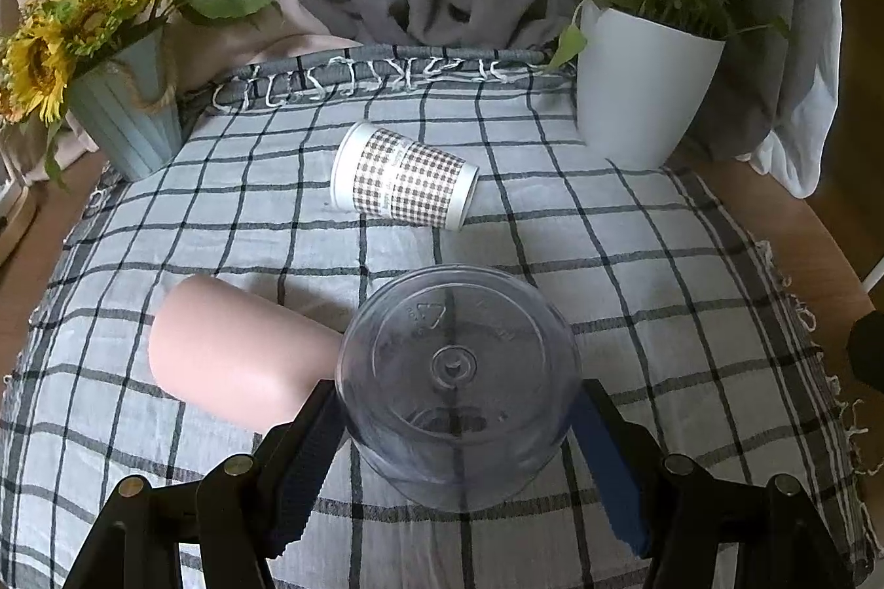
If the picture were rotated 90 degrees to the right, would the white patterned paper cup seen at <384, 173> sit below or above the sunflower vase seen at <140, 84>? below
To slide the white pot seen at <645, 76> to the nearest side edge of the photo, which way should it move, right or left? right
